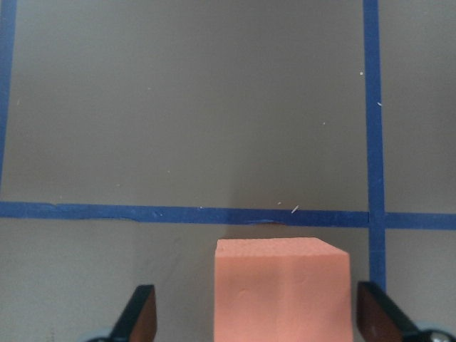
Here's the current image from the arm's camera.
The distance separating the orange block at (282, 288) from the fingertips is 30 mm.
